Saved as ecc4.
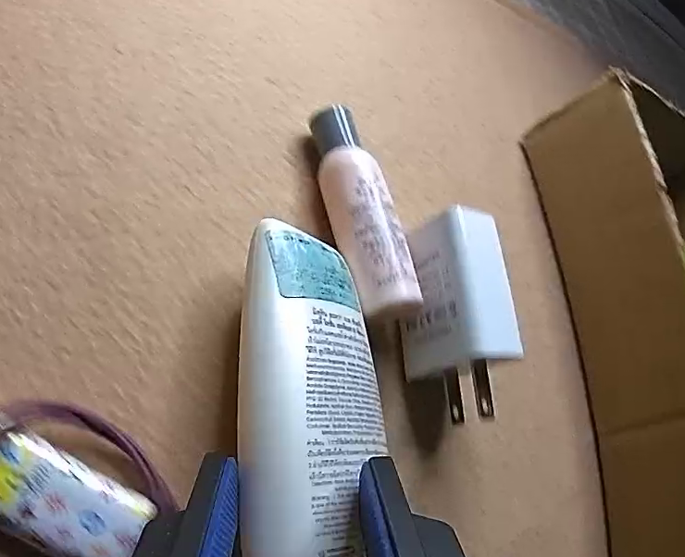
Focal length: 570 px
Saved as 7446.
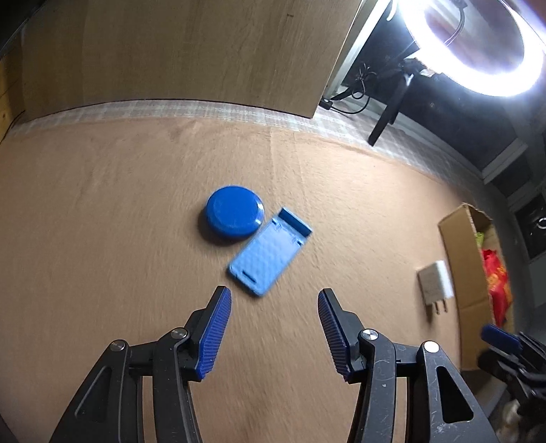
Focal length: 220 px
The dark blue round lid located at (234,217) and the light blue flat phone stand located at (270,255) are 1.6 inches apart.
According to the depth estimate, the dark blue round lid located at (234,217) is 6.7 inches from the camera.
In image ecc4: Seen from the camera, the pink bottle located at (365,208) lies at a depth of 6.8 inches.
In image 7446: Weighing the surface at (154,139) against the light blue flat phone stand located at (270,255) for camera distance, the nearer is the light blue flat phone stand located at (270,255).
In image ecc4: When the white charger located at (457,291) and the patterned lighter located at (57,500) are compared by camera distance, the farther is the white charger.
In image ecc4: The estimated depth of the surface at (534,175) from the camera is 10.4 inches.
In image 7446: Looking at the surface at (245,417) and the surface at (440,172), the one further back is the surface at (440,172).
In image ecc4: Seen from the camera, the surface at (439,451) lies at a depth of 7.0 inches.
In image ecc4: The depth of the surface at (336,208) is 6.9 inches.
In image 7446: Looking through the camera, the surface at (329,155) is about 10.4 inches away.
